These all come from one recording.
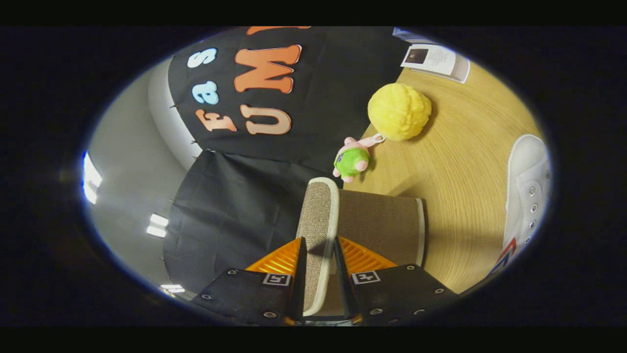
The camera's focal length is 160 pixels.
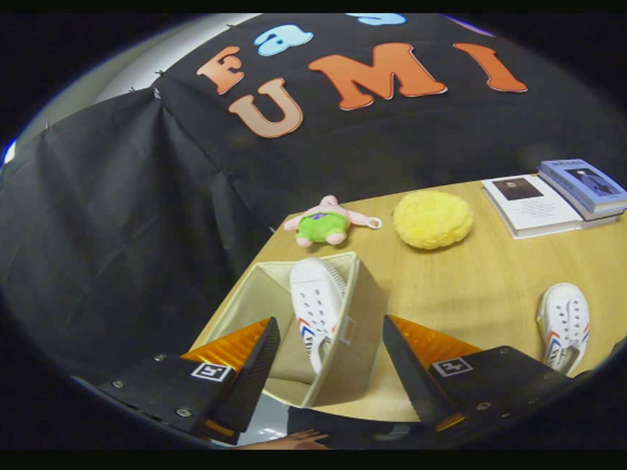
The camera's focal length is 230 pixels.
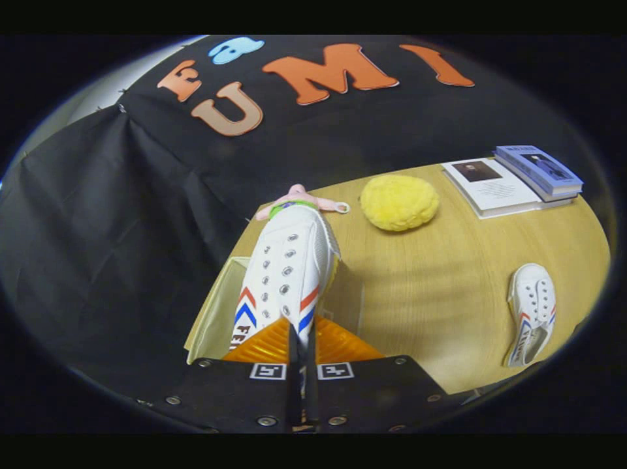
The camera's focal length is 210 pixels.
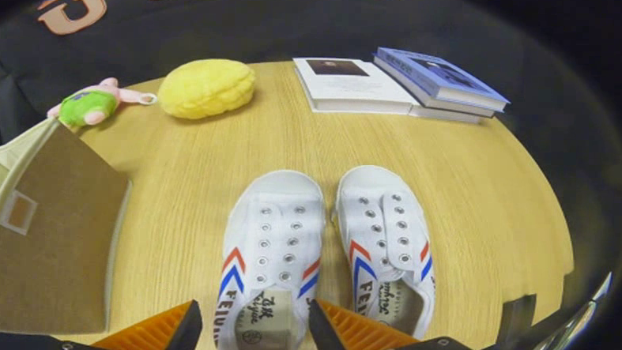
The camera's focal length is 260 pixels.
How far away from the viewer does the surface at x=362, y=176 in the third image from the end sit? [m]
0.789

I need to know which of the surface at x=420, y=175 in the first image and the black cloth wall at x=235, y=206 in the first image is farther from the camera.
black cloth wall at x=235, y=206 in the first image

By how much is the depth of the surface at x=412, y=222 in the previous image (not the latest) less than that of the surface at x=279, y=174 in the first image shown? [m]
0.769

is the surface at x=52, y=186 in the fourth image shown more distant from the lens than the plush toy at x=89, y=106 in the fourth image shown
No.

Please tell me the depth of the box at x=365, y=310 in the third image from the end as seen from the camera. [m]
0.278

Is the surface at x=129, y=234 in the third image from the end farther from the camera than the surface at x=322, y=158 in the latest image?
Yes.

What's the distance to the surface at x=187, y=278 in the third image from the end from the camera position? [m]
0.905

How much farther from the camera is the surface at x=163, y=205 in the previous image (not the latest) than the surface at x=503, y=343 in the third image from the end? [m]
0.610

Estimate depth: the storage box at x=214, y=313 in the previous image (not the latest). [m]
0.279

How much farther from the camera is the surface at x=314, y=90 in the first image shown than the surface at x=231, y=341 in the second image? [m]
0.463

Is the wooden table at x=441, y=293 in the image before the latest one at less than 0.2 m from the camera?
No.

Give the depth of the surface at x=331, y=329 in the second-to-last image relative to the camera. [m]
0.112

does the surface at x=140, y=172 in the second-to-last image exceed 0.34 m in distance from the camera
Yes.

